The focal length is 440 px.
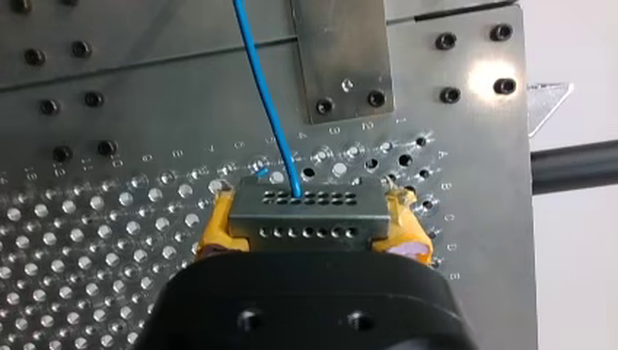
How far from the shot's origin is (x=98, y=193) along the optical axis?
291 mm

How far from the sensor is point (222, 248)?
116mm

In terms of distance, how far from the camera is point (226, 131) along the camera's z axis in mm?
277

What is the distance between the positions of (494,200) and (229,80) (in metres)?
0.19

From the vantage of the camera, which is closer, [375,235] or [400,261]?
[400,261]

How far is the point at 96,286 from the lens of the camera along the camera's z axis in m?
0.31

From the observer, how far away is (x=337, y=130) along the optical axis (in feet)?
0.93

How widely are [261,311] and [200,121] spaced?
218 millimetres

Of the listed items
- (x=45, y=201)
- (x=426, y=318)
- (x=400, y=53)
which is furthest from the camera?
(x=45, y=201)

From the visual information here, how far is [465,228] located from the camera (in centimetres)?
29.2

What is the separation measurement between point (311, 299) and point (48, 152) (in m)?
0.27

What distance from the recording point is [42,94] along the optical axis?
0.924ft

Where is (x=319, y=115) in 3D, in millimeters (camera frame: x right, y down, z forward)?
(6, -45, 274)

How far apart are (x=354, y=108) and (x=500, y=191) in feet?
0.36

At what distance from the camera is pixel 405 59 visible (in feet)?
0.88

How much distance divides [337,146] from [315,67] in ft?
0.17

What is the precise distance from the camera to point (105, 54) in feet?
0.91

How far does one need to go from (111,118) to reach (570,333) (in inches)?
14.12

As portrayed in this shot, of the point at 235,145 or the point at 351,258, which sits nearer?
the point at 351,258

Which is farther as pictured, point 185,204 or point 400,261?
point 185,204

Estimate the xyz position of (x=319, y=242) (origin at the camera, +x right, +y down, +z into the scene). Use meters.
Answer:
(0.003, 0.015, 0.121)

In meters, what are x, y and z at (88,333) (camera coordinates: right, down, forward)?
(-0.160, 0.105, 0.317)

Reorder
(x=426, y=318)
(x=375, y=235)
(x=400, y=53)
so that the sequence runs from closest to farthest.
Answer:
1. (x=426, y=318)
2. (x=375, y=235)
3. (x=400, y=53)
